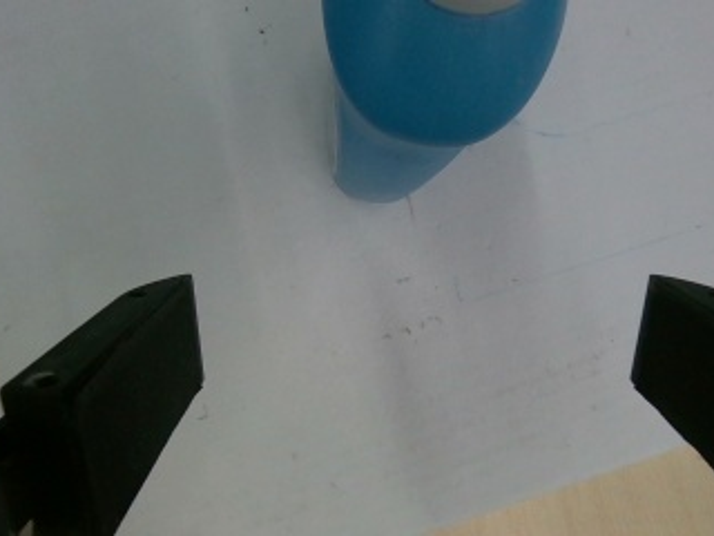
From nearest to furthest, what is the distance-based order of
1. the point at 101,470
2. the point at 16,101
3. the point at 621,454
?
the point at 101,470 < the point at 16,101 < the point at 621,454

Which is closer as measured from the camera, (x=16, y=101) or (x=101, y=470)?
(x=101, y=470)

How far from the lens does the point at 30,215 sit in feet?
0.813

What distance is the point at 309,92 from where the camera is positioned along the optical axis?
252mm

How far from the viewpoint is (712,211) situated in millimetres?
271

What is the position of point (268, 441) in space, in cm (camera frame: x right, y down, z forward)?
(-4.7, 9.3, 26.3)

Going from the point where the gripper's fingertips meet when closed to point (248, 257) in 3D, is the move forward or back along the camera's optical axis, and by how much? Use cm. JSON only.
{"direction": "forward", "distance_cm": 14.4}

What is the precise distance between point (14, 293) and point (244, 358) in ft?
0.392

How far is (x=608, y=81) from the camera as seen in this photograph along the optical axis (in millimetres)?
262

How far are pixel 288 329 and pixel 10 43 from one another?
0.646ft

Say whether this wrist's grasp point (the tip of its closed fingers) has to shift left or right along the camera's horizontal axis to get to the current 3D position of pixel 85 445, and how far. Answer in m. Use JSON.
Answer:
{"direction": "left", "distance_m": 0.047}

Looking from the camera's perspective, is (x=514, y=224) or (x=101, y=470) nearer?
(x=101, y=470)

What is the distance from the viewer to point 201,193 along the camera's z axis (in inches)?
9.93

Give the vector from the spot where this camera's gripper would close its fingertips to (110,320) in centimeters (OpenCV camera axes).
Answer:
(-5.2, 0.2, -3.3)

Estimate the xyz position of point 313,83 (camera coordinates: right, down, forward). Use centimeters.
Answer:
(-2.2, -9.6, 25.2)

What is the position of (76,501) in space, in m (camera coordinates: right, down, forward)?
(-0.036, 0.030, 0.063)

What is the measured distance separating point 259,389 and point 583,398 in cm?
18.2

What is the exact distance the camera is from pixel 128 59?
0.245 metres

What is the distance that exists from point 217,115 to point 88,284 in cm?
10.9

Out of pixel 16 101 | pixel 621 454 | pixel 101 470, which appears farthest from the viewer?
pixel 621 454

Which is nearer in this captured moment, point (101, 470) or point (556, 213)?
point (101, 470)

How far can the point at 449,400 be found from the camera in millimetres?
268

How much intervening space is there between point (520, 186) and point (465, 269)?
55mm

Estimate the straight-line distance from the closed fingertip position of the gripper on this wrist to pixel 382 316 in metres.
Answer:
0.152

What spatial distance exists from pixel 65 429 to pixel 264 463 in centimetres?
22.1

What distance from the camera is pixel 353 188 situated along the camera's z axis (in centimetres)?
22.5

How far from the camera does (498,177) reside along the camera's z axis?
26.2 cm
